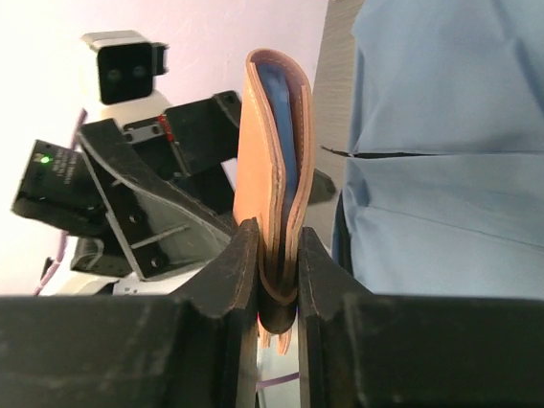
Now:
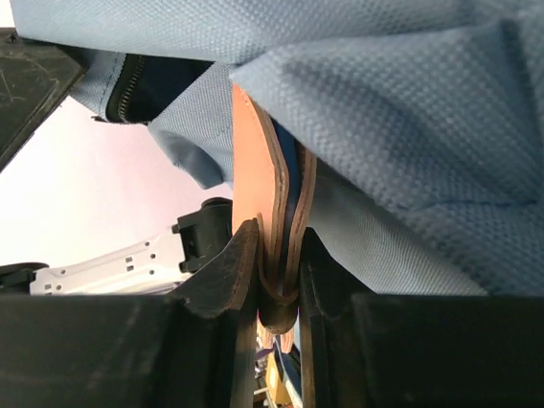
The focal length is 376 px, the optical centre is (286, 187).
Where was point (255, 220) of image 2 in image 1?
moved
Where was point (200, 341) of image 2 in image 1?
on the gripper
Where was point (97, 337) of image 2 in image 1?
on the gripper
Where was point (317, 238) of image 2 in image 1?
on the gripper
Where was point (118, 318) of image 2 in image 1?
on the gripper
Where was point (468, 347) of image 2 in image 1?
on the gripper
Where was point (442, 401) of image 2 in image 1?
on the gripper
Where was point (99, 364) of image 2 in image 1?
on the gripper
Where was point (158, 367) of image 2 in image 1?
on the gripper
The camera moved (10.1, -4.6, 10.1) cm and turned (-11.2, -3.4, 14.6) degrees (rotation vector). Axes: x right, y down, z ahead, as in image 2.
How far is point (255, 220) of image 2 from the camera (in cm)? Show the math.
Match in image 1: it moved, so can't triangulate
Depth: about 13.9 cm
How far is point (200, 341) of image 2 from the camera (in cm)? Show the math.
Match in image 1: it moves with the camera, so can't triangulate
Depth: about 4.7 cm
